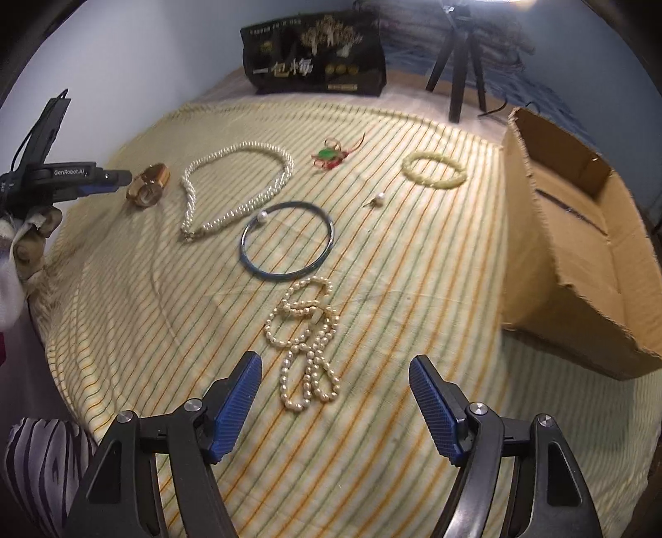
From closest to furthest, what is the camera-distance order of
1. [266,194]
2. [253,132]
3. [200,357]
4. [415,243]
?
[200,357]
[415,243]
[266,194]
[253,132]

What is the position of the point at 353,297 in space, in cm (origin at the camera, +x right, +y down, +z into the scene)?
(1.3, 0.6, 15.6)

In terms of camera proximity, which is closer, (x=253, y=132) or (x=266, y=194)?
(x=266, y=194)

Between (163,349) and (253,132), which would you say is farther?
(253,132)

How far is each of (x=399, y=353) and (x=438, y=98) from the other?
41.6 centimetres

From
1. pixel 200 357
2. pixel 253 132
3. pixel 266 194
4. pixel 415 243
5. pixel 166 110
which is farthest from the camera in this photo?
pixel 166 110

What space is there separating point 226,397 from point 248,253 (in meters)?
0.124

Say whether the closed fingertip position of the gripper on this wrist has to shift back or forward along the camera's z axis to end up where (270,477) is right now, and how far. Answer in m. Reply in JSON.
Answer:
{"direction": "back", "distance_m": 0.019}

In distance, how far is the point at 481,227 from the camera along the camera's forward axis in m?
0.173

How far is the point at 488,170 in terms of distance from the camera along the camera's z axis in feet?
0.680

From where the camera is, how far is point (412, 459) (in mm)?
110

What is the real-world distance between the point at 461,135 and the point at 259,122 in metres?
0.259

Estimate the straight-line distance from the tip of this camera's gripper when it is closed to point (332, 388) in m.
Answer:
0.020

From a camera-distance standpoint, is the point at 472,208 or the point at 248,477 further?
the point at 472,208

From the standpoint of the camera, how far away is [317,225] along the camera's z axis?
0.606 ft

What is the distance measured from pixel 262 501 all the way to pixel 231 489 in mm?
20

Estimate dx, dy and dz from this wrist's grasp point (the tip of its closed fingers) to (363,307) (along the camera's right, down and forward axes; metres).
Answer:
(0.018, -0.024, 0.024)

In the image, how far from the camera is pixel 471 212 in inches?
7.13

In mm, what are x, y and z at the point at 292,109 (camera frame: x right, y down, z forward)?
(-56, -246, 287)

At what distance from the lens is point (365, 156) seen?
0.729ft

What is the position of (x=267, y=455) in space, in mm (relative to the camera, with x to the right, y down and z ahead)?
(-36, 94, 117)

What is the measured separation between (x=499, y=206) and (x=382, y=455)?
214 mm

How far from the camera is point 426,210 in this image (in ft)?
0.604

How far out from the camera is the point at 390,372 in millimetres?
134

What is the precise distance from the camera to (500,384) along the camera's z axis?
121 mm

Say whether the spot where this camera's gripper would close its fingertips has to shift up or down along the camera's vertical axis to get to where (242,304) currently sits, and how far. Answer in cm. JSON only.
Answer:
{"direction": "up", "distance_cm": 2.5}

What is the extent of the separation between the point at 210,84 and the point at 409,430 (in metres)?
0.738
